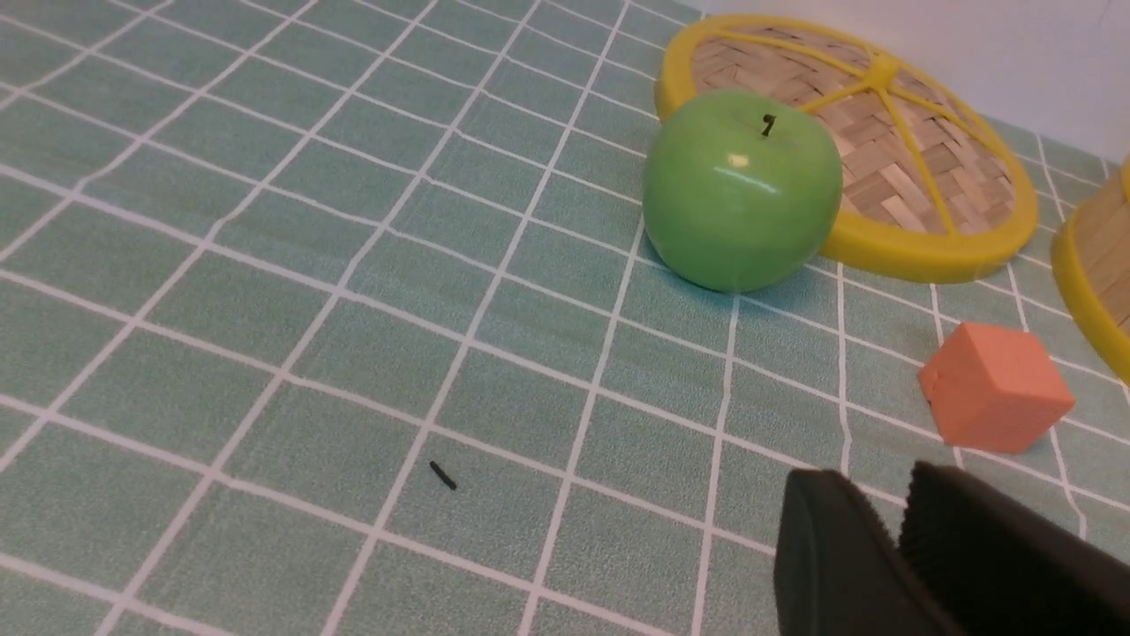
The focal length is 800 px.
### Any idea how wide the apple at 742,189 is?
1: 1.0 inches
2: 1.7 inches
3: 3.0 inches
3

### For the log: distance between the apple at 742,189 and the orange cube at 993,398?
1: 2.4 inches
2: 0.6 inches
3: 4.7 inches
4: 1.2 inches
3

